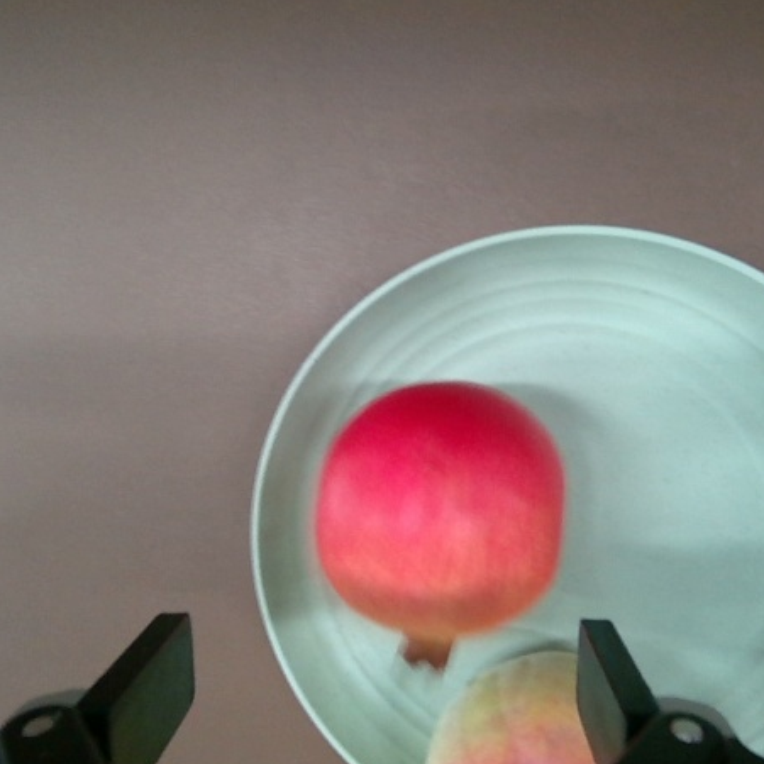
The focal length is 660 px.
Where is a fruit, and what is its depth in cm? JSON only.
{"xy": [439, 507], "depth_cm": 17.8}
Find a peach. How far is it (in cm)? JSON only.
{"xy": [524, 736], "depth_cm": 19.7}
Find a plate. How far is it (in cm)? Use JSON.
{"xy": [736, 442], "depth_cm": 22.8}
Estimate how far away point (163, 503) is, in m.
0.282
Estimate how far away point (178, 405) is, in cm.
27.5
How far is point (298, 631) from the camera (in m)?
0.252
